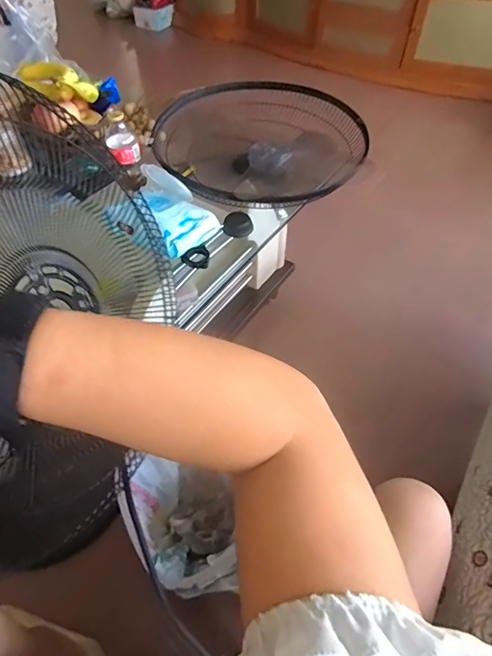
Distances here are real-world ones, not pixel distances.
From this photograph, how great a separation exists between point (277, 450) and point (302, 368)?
1416 mm

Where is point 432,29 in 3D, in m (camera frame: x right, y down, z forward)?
(0.982, -1.573, 2.096)

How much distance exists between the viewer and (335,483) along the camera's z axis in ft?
0.583

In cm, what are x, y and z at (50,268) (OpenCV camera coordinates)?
(-16.5, -5.0, 33.6)

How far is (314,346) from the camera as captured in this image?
1622 mm

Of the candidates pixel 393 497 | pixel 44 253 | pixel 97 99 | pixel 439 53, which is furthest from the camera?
pixel 439 53

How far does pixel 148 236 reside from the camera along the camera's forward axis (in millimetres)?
691

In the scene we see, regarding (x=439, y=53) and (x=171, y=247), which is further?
(x=439, y=53)

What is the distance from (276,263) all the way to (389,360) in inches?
22.81

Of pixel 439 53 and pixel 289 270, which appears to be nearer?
pixel 289 270

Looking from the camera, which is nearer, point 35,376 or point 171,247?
point 35,376

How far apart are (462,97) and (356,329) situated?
5.399 ft

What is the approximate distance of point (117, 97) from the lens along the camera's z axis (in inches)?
35.67

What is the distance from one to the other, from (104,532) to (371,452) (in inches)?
33.24

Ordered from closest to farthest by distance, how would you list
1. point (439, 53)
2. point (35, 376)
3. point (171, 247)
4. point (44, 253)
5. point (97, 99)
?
1. point (35, 376)
2. point (44, 253)
3. point (171, 247)
4. point (97, 99)
5. point (439, 53)

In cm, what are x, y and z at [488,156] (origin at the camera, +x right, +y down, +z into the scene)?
(127.7, -90.5, 209.7)

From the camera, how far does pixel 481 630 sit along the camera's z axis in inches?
16.08

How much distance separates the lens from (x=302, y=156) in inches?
34.94

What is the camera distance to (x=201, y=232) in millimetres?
695

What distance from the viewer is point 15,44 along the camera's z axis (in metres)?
1.079

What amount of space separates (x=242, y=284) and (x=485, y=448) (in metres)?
0.682

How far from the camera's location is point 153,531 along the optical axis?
2.345ft

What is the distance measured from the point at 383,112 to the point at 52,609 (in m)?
2.463
